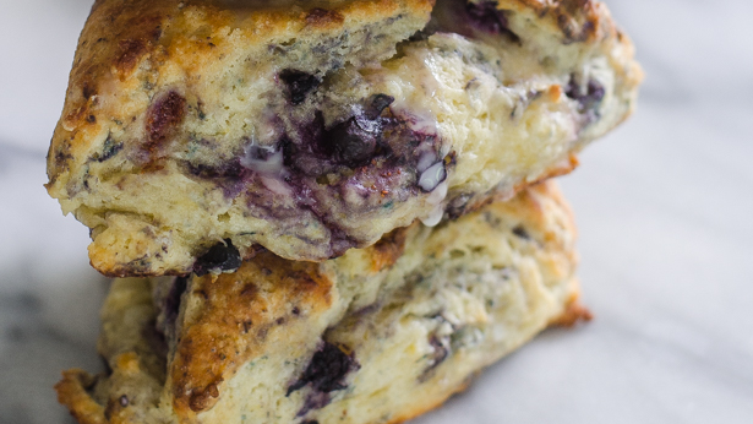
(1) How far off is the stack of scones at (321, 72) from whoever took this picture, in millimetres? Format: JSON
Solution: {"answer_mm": 317}
